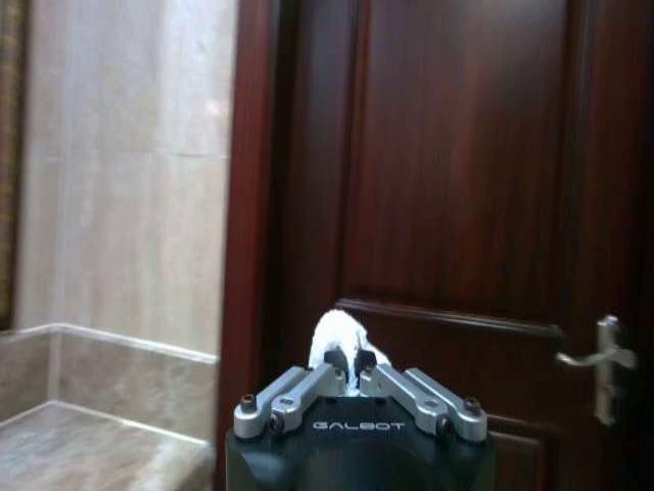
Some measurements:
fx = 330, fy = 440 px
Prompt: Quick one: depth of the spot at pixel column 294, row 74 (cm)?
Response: The distance between the lens and the spot at pixel column 294, row 74 is 69.4cm.

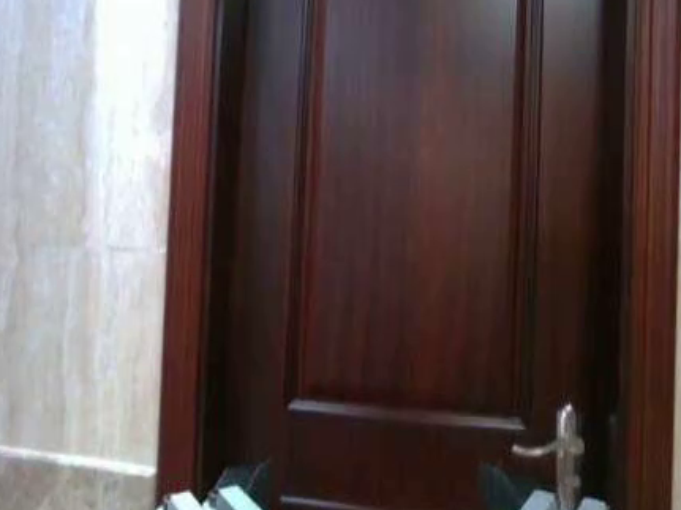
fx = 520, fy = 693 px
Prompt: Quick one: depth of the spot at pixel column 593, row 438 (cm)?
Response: The distance between the lens and the spot at pixel column 593, row 438 is 83.8cm.

